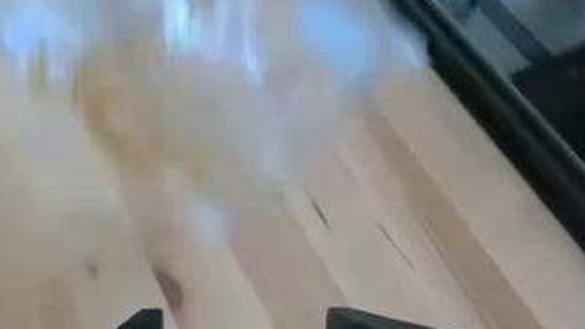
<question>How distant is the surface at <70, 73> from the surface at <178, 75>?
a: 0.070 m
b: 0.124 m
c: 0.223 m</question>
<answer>a</answer>
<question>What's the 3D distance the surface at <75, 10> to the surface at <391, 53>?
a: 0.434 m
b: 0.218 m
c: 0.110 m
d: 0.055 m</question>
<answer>b</answer>
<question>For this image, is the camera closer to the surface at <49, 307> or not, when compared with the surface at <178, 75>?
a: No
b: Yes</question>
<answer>b</answer>
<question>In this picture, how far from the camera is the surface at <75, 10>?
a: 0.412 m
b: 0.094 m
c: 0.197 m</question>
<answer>a</answer>
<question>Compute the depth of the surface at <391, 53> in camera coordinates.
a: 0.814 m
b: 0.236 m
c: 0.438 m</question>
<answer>c</answer>
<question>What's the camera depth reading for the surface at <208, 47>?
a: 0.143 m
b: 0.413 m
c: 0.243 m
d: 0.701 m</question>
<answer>b</answer>
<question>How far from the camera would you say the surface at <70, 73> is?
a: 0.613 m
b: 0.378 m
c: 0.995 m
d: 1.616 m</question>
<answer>b</answer>
